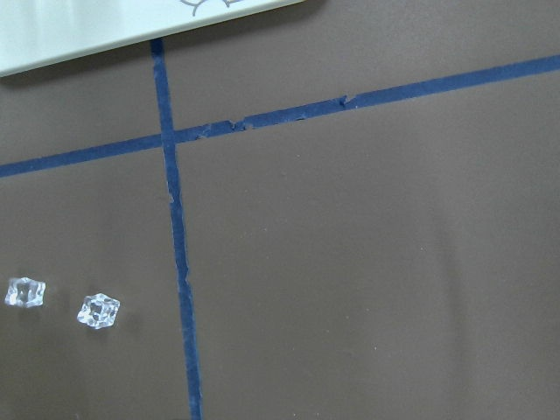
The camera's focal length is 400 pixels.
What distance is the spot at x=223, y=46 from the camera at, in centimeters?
About 29.8 cm.
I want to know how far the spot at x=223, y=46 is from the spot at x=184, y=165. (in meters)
0.093 m or so.
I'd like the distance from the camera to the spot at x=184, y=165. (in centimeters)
Somewhere near 29.5 cm.
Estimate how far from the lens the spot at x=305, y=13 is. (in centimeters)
29.1 cm, roughly.
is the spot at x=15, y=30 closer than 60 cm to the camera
yes
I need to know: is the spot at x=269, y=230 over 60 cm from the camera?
no
